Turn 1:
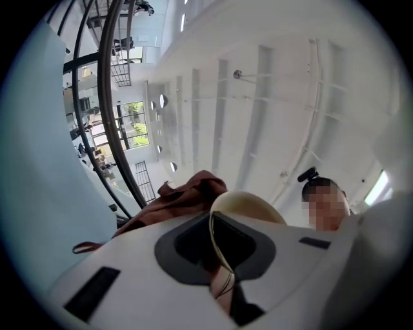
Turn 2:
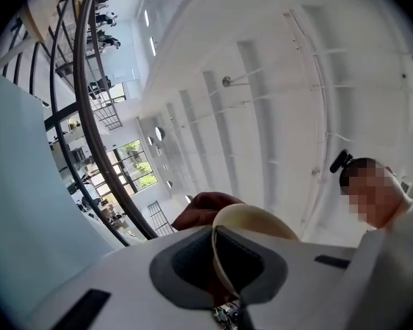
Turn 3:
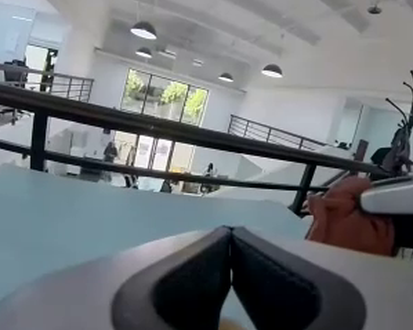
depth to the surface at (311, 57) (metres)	4.7
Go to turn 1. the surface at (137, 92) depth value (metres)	4.4
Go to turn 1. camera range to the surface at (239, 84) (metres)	2.2
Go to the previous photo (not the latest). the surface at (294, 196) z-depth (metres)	2.1
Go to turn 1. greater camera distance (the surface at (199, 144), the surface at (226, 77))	surface at (199, 144)
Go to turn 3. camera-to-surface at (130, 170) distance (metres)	0.9
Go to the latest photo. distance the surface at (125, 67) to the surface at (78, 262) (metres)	7.2
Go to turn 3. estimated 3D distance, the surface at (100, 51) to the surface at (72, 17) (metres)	2.7
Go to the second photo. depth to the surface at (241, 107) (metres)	2.6
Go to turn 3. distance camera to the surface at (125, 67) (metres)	6.2
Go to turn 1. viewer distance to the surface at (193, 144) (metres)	4.8
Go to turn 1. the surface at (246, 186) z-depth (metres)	3.1
